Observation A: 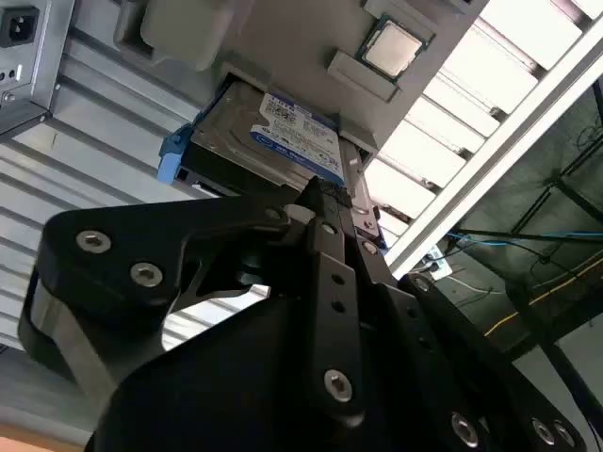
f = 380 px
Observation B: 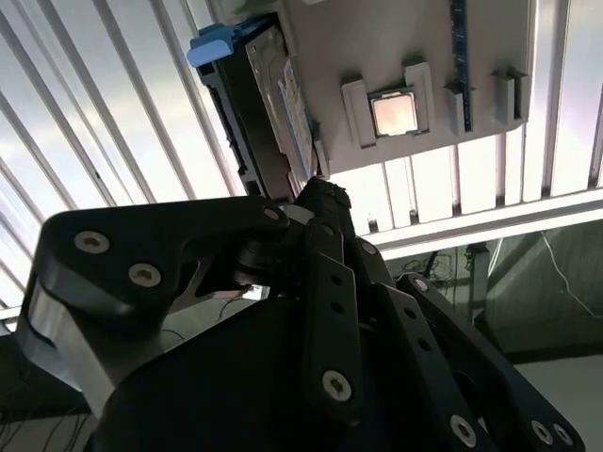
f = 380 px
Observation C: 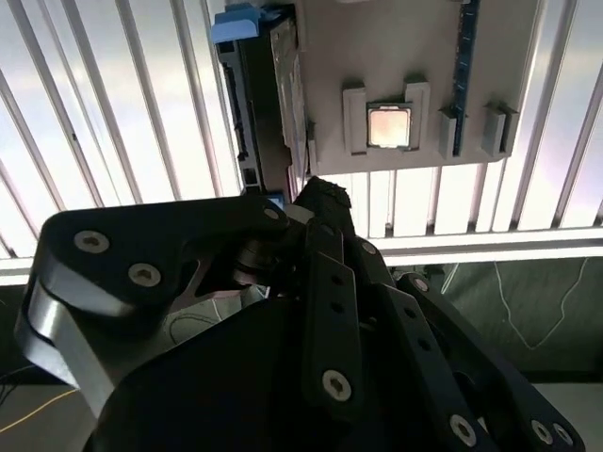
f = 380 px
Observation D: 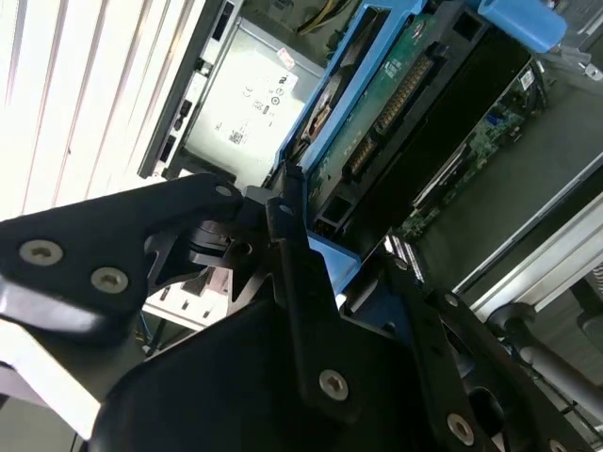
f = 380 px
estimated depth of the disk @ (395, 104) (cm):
11.1
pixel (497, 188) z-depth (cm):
43.4
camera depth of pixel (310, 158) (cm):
15.8
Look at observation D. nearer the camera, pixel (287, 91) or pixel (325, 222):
pixel (325, 222)
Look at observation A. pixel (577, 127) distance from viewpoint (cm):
113.2
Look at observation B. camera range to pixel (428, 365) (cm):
7.6
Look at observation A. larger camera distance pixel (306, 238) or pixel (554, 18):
pixel (554, 18)
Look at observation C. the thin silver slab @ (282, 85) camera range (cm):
15.3
